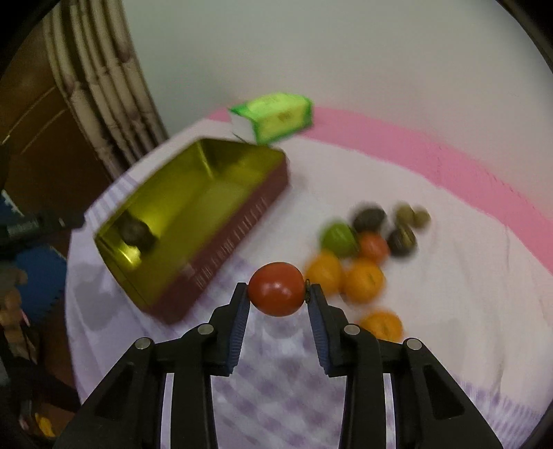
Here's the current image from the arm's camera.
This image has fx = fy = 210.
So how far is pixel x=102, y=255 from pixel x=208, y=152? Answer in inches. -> Around 9.4 inches, point to point.
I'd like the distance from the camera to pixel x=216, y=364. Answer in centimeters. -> I'd say 6.2 centimeters.
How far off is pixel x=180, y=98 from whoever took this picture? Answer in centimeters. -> It's roughly 71.3 centimeters from the lens.
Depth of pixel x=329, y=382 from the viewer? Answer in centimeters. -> That's 14.1 centimeters.
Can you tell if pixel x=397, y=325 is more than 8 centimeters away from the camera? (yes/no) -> yes
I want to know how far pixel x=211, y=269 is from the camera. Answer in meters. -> Roughly 0.198 meters.
